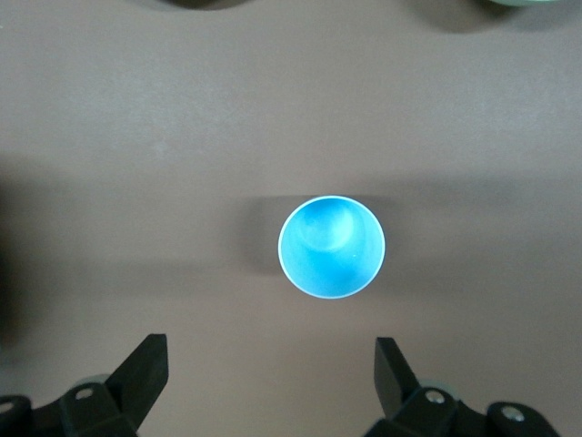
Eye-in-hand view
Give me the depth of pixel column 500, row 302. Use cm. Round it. Roughly 35 centimeters
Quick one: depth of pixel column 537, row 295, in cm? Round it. Roughly 34 centimeters
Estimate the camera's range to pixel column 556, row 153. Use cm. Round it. Roughly 32 centimeters
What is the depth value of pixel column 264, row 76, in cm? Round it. Roughly 31 centimeters
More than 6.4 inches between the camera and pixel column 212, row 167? Yes
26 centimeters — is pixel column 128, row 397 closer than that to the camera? Yes
